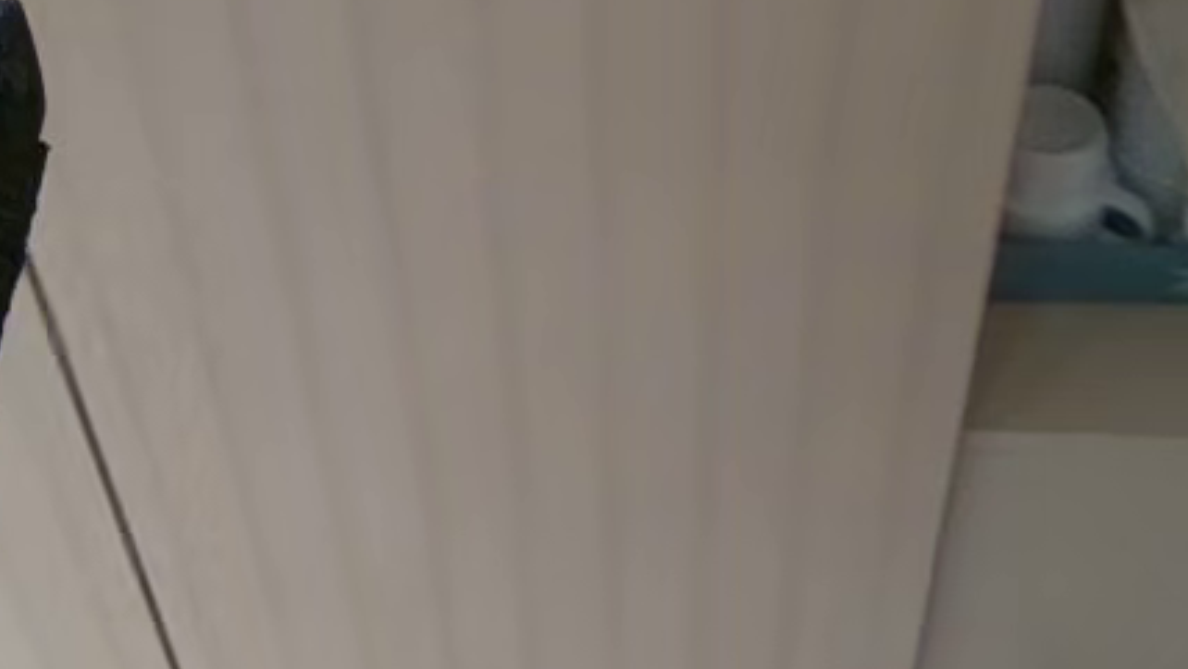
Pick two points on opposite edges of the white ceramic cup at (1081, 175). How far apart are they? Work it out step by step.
Real size ≈ 7.1 cm
Edges: (1081, 95), (1081, 240)
Size in the image = 240 - 95 = 145 px
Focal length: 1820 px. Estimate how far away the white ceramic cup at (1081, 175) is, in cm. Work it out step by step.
Depth = focal length · real size / size in the image = 1820 · 7.1 / 145 = 89.1 cm
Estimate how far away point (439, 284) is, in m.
0.776
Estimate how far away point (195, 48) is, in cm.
69.1
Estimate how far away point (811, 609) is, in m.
0.935
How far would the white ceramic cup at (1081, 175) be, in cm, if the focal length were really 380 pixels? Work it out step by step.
Depth = focal length · real size / size in the image = 380 · 7.1 / 145 = 18.6 cm
